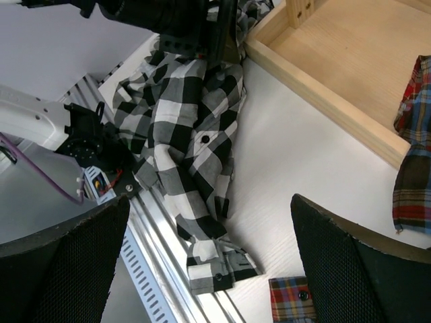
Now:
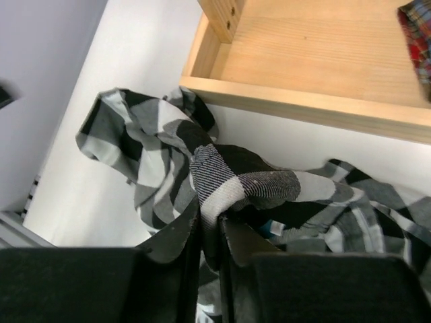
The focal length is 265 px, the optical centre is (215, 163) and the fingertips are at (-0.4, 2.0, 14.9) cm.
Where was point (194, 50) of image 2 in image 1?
[266, 19]
